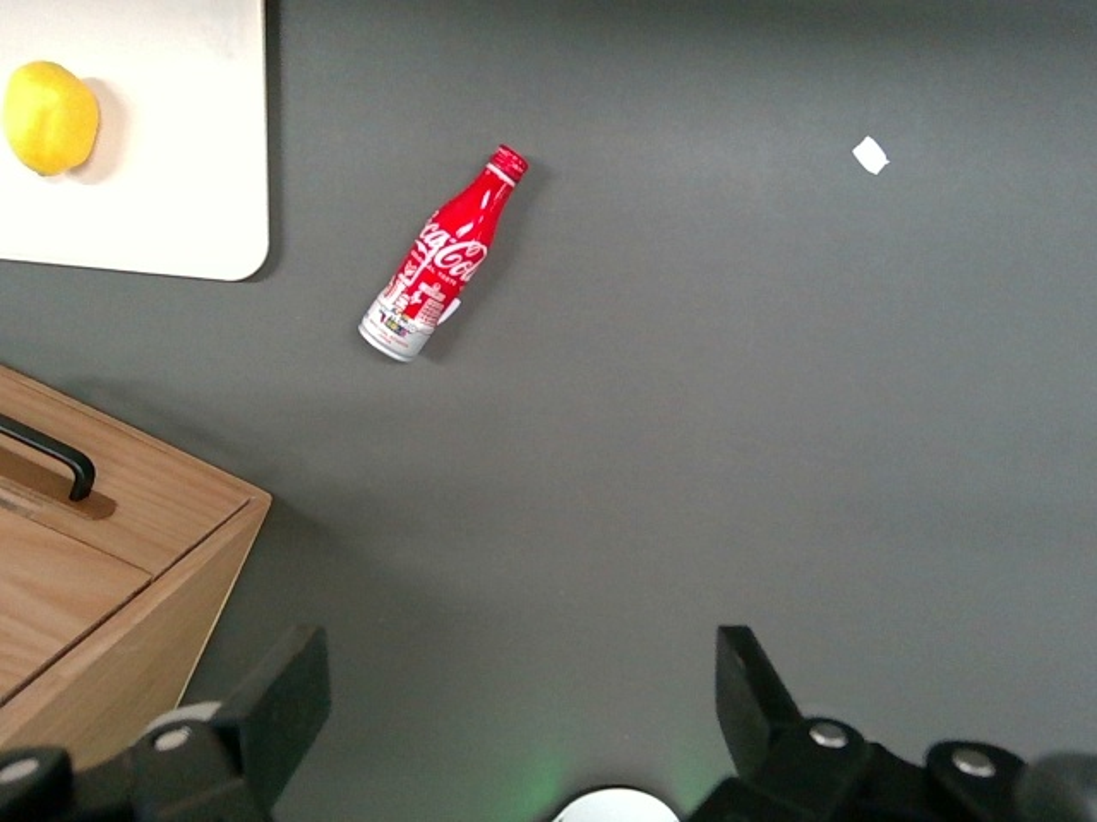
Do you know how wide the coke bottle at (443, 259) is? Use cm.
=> 5.2 cm
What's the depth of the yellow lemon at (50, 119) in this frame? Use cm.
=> 48.8 cm
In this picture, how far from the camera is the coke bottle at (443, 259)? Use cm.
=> 50.2 cm
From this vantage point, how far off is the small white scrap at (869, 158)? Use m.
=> 0.542 m
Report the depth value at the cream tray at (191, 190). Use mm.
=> 540 mm
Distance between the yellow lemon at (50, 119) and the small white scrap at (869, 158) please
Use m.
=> 0.639 m
